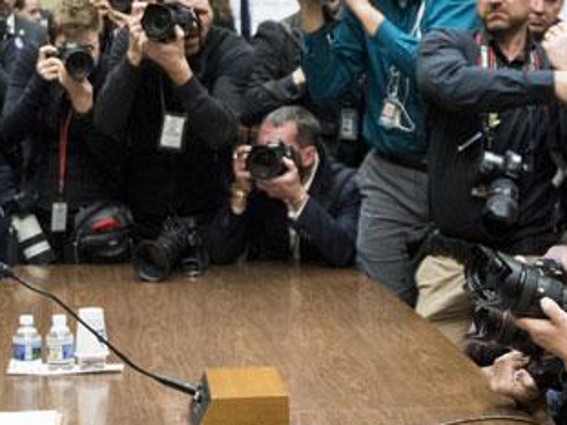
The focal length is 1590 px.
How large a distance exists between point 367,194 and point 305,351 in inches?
45.8

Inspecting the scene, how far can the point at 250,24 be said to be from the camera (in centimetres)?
820

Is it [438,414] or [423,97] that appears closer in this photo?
[438,414]

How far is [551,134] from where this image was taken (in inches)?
150

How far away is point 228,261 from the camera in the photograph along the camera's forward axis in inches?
153

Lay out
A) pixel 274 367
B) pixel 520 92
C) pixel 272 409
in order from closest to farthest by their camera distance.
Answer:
pixel 272 409 < pixel 274 367 < pixel 520 92

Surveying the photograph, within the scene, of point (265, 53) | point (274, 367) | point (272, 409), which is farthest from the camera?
point (265, 53)

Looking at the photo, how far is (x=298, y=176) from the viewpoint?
3.74 meters

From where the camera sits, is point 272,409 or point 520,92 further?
point 520,92

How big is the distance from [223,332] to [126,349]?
0.74ft

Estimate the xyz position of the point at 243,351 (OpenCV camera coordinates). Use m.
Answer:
(-0.07, 0.26, 2.98)

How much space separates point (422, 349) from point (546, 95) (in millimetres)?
811

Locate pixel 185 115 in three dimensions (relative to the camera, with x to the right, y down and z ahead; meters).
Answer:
(-0.24, -0.23, 3.81)

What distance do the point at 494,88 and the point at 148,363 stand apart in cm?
112

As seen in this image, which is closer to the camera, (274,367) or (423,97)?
(274,367)

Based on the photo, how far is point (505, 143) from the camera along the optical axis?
3803 mm

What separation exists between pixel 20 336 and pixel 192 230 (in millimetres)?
948

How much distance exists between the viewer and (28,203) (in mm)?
4091

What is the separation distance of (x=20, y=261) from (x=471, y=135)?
4.01 ft

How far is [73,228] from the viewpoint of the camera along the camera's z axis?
13.4ft

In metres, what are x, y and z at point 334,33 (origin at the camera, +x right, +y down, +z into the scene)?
(0.13, -0.47, 4.14)

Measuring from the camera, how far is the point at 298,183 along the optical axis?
3735mm

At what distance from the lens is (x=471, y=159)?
3.69 meters
